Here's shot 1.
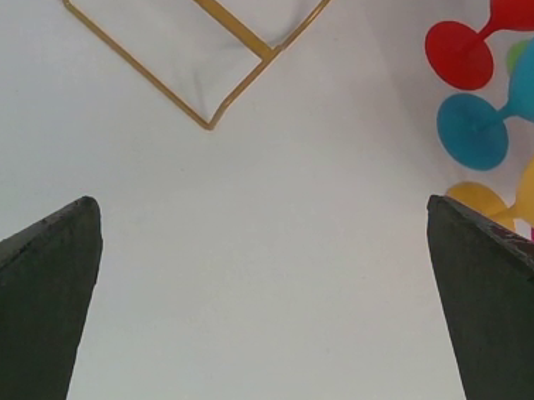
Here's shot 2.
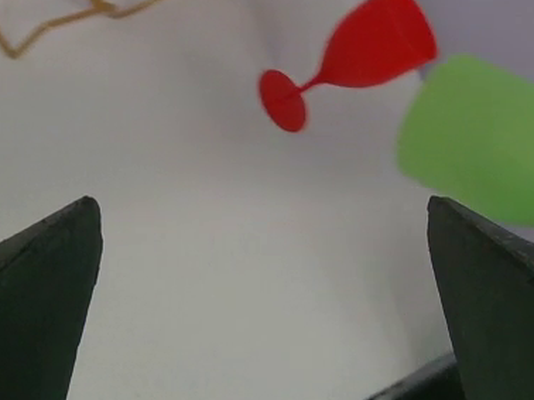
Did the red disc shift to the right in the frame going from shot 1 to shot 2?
No
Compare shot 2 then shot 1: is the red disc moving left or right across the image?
Right
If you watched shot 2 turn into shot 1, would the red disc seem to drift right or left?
Right
